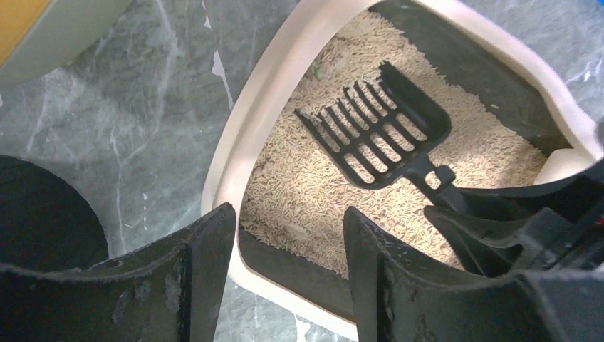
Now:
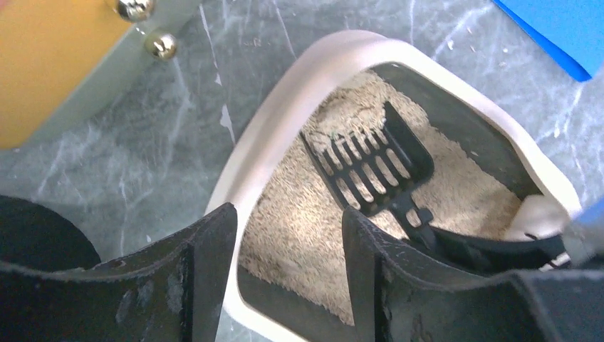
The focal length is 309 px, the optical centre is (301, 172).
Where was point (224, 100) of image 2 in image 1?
[215, 45]
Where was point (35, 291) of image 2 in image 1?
on the gripper
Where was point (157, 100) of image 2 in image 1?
[142, 48]
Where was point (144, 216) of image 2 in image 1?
[139, 173]
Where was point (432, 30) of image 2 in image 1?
out of view
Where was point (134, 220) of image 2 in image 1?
[129, 177]
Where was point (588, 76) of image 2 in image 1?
out of view
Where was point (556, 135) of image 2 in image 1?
[586, 79]
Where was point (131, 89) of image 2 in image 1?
[114, 36]
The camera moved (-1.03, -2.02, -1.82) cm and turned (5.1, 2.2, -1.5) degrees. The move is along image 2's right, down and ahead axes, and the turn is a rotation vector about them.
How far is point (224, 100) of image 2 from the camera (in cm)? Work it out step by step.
Same point in image 1: (215, 45)
Lens distortion: small
Corrected for the turn = (215, 45) rotated by (-5.1, -2.2, 1.5) degrees = (208, 73)
Disparity in y = 73 - 100 = -27 px
Pixels from centre = 73 - 172 = -99 px
Depth = (focal length * move down - pixels from centre * move ahead) / disparity = (309 * (-2.02) - (-99) * (-1.82)) / (-27) = (-624.18 - 180.18) / (-27) = -804.36 / (-27) = 29.8 cm
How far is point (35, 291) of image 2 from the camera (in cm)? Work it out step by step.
Same point in image 1: it moves with the camera, so can't triangulate
Depth ≈ 4.1 cm
